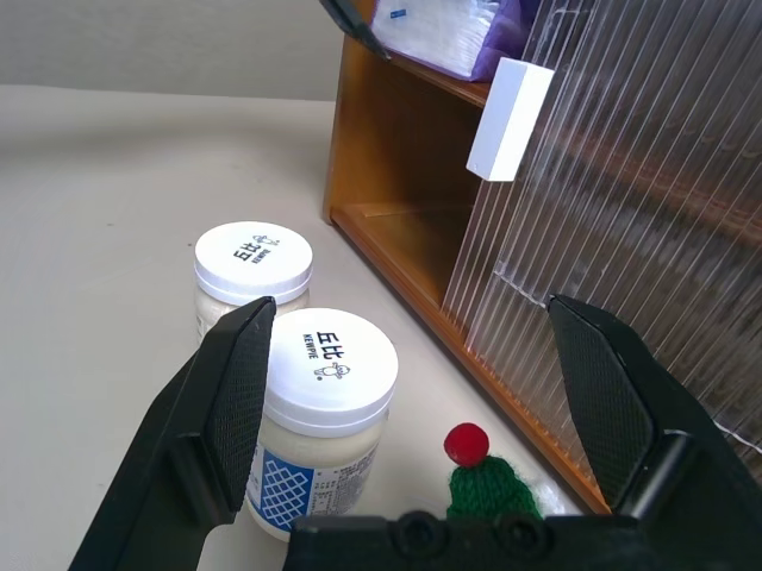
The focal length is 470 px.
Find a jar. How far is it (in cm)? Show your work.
Pixel: (247, 261)
Edges: (197, 281), (308, 281)
Apparent size = 308 - 197 = 111 px
Real size ≈ 4.9 cm
Depth = focal length * real size / apparent size = 470 * 4.9 / 111 = 20.7 cm
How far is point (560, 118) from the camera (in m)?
0.22
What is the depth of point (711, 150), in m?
0.17
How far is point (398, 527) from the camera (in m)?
0.06
